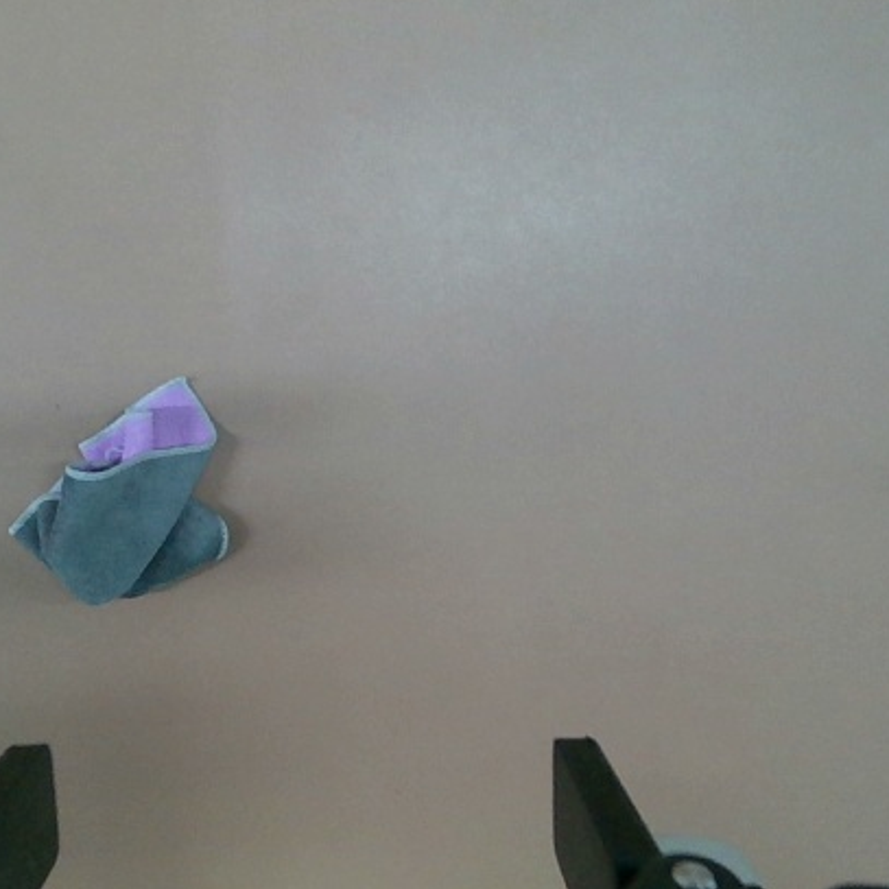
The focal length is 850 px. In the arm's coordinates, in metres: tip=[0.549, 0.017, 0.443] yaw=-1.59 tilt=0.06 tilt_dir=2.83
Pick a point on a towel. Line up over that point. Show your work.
Towel: at (123, 527)
Where the gripper would land: (352, 420)
Error right in the image ≈ -0.153 m
Error up in the image ≈ -0.062 m
Image right, in the arm's axes = (cos(yaw), sin(yaw)) = (cos(-1.59), sin(-1.59)) = (-0.019, -1.000)
Image up, in the arm's axes = (-sin(yaw), cos(yaw)) = (1.000, -0.019)
Move = error right · image right + error up · image up = -0.153 · (-0.019, -1.000) + (-0.062) · (1.000, -0.019) = (-0.059, 0.154) m
Target = tip + move = (0.549, 0.017) + (-0.059, 0.154) = (0.490, 0.171) m
Length of the move = √((-0.059)² + 0.154²) = 0.165 m
Lined up already (within 0.02 m)? 0.165 ≥ 0.02, so no
